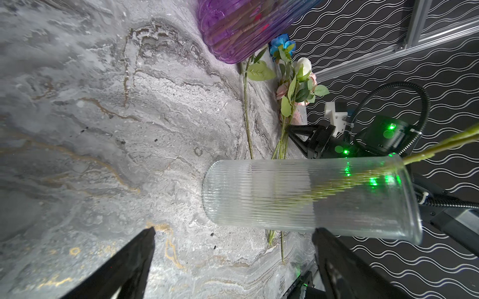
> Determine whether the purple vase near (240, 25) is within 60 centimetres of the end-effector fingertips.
Yes.
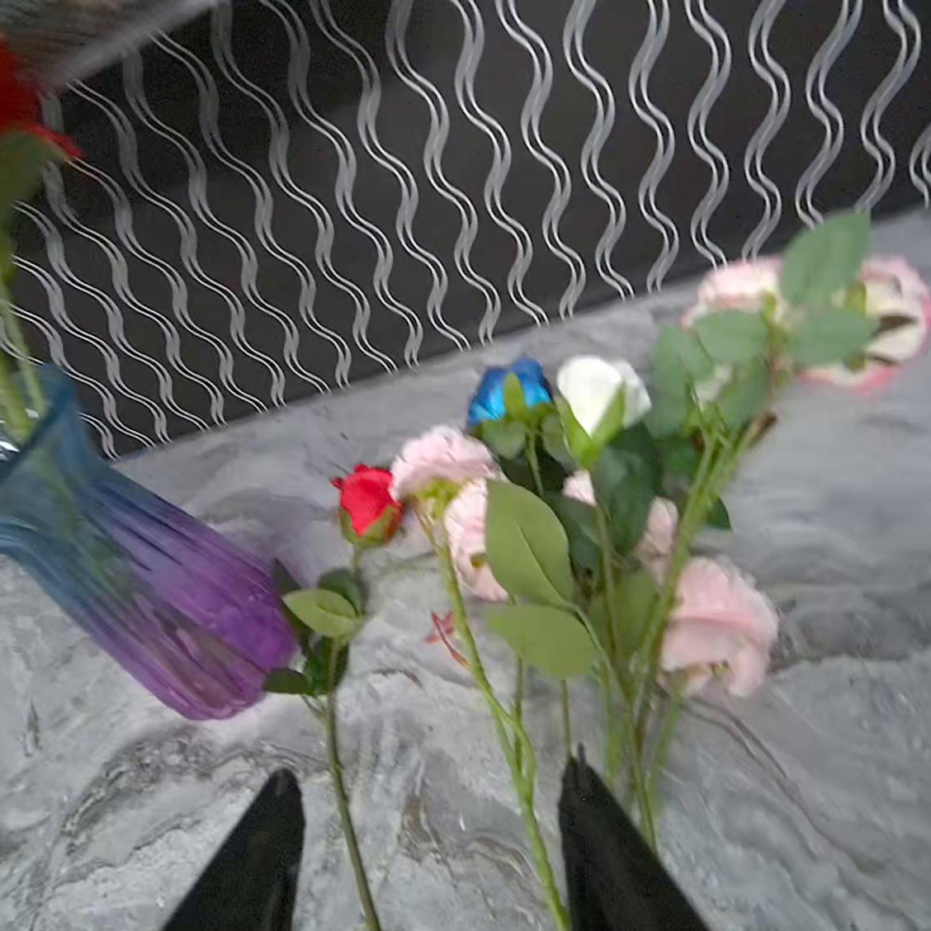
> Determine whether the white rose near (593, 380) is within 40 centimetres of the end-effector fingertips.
Yes.
